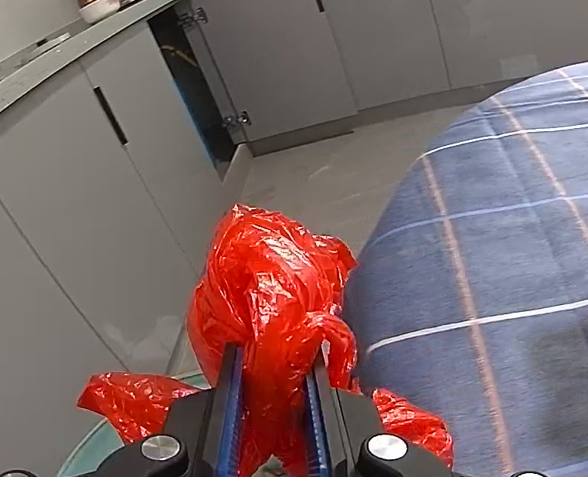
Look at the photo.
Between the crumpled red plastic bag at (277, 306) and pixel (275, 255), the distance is 1.8 cm.
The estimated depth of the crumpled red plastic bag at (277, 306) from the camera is 11.3 cm.
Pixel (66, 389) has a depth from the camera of 71.8 cm.
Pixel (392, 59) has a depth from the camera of 165.6 cm.
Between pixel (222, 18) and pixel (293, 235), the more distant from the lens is pixel (222, 18).
